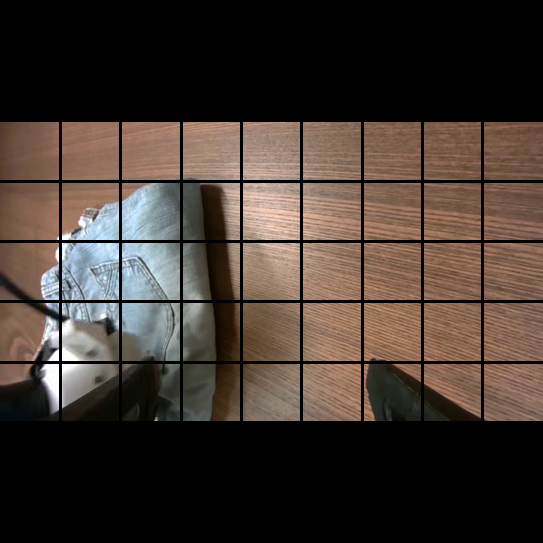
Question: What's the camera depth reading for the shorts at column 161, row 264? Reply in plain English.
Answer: Its depth is about 24.9cm.

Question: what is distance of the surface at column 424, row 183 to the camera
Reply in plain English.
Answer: It's 16.8cm away.

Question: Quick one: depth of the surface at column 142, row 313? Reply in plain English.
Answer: Roughly 26.6cm from the viewpoint.

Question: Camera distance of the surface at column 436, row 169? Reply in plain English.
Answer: 16.4cm.

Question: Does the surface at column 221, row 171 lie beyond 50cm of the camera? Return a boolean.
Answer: False

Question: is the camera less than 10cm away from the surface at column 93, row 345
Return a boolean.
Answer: False

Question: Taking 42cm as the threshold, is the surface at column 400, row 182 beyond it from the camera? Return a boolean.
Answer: False

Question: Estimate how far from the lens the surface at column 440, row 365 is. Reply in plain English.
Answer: About 16.7cm from the camera.

